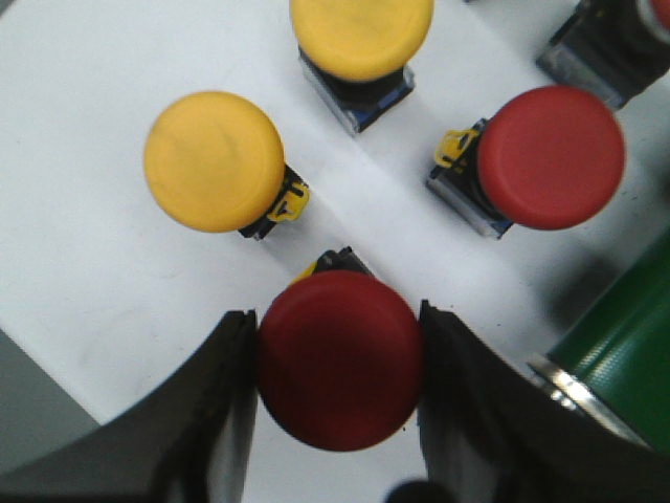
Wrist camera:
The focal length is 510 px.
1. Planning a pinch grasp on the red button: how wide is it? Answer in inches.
1.5
